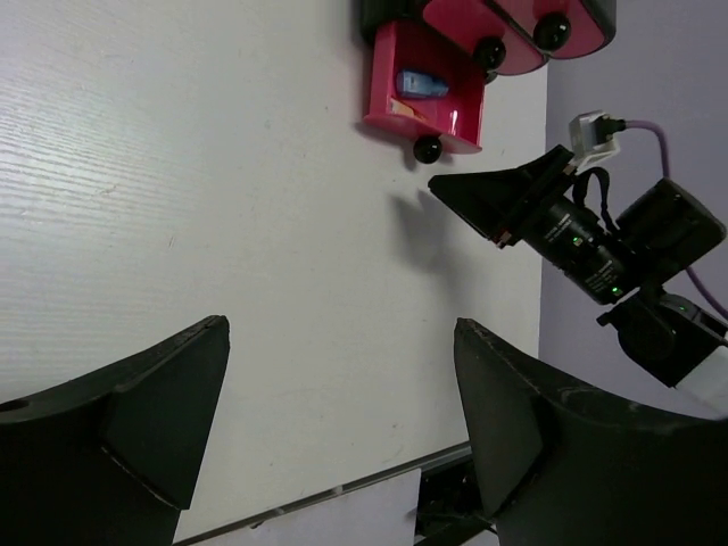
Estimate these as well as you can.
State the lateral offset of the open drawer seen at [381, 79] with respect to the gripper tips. 27 mm to the right
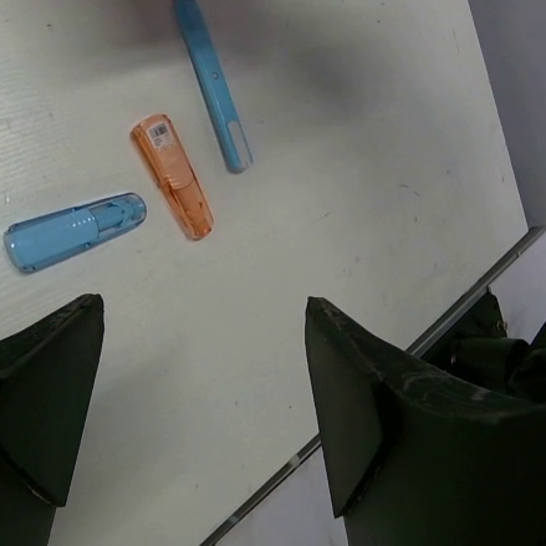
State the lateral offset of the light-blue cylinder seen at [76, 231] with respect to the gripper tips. 77 mm to the left
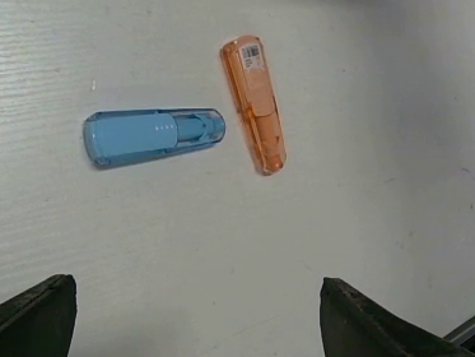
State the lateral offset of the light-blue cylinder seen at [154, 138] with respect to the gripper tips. 27 mm to the left
